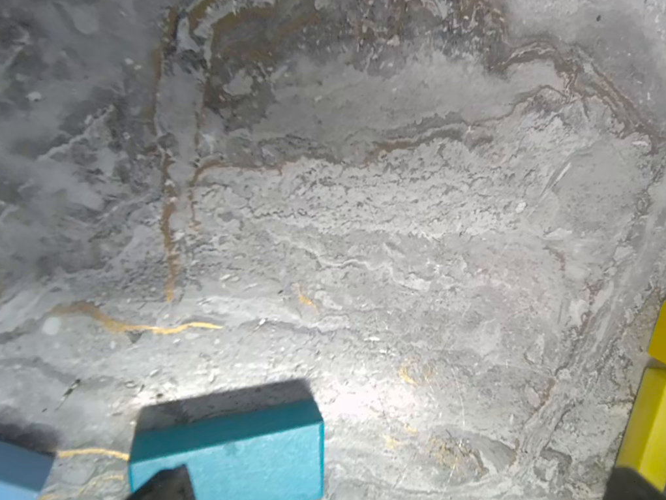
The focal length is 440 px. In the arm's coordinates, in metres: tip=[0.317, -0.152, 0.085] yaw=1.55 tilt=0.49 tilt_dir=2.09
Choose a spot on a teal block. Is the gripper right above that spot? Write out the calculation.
Teal block: pixel (235, 460)
Going straight down, the gripper lands at: (314, 353)
Gap right in the picture ~ -0.030 m
Gap up in the picture ~ -0.023 m
Picture right, in the arm's axes = (cos(yaw), sin(yaw)) = (cos(1.55), sin(1.55)) = (0.021, 1.000)
Picture up, in the arm's axes = (-sin(yaw), cos(yaw)) = (-1.000, 0.021)
Move = gap right * picture right + gap up * picture up = -0.030 * (0.021, 1.000) + (-0.023) * (-1.000, 0.021) = (0.022, -0.030) m
Target = tip + move = (0.317, -0.152) + (0.022, -0.030) = (0.339, -0.182) m
Length of the move = sqrt(0.022**2 + (-0.030)**2) = 0.037 m
Lined up (within 0.02 m)? 0.037 >= 0.02, so no
